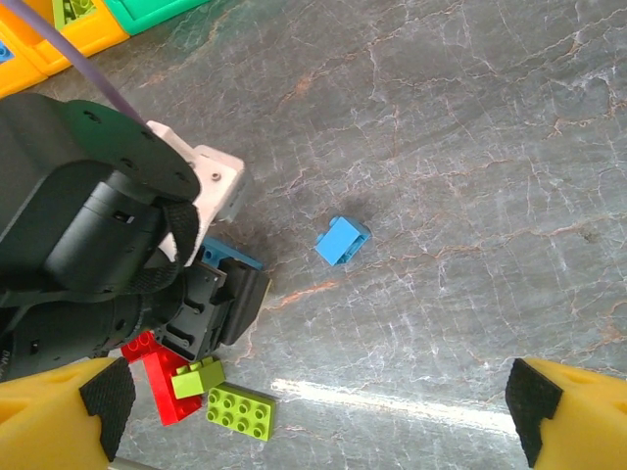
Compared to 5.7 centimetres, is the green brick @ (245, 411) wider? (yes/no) no
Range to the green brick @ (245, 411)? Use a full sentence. The distance between the lens and the green brick @ (245, 411) is 32.6 centimetres.
